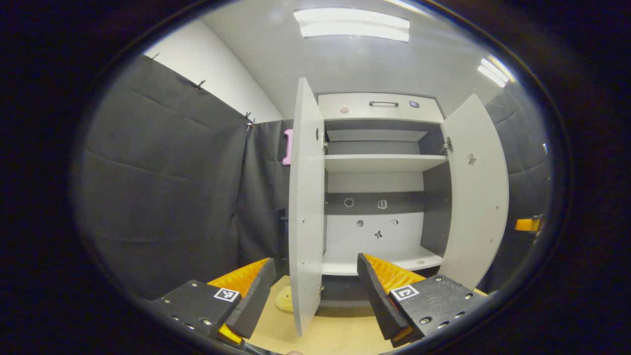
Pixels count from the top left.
Point to any bare shelves, then give the depth in inches. Don't guess: give 'N/A' if it isn't shown.
(382,161), 19.9 inches

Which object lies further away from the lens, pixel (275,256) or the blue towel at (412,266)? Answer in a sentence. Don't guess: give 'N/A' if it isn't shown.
N/A

Estimate the distance between the camera and pixel (445,218). Tell me briefly.
15.9 inches, roughly.

How far from the camera would you say pixel (329,160) is? Answer in a sentence.
It's about 20.0 inches away.

